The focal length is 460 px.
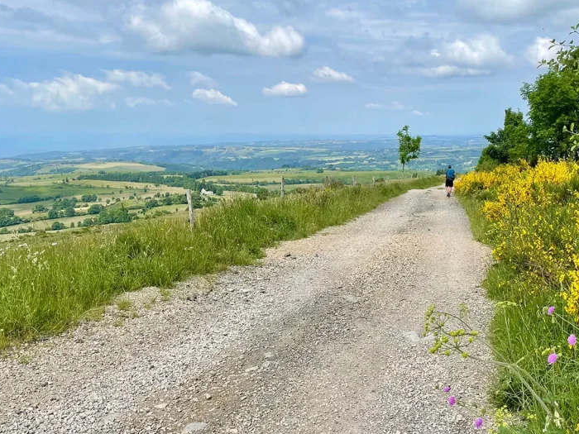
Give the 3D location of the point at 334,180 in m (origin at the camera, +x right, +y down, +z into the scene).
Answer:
(2.93, -2.32, 29.01)

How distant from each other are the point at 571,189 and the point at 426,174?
179 ft

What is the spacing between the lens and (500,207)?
12686mm

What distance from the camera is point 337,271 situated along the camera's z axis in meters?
9.65

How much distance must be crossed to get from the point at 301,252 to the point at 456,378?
23.3ft

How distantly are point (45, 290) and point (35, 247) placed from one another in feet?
7.99

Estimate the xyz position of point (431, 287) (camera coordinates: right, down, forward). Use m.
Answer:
(2.57, 1.27, 8.07)

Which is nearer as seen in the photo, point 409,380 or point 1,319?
point 409,380

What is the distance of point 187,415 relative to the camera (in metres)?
4.57

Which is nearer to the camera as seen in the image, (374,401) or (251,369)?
(374,401)

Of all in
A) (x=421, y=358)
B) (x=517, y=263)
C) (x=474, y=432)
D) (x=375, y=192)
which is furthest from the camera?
(x=375, y=192)

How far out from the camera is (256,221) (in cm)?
1330

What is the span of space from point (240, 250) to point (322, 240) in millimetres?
3103

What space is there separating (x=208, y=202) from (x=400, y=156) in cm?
4809

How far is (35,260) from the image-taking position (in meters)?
7.70

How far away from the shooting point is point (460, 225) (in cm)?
1530

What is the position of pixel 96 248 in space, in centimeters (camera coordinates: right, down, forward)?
(-366, 60, 916)

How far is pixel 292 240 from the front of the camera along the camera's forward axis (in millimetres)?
13141

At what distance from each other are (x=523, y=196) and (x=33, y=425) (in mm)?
10777

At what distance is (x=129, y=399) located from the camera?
4925mm

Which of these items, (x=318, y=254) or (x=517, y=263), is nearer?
(x=517, y=263)

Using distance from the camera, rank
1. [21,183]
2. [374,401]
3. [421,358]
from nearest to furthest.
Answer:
[374,401] → [421,358] → [21,183]

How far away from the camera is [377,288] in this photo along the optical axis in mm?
8281
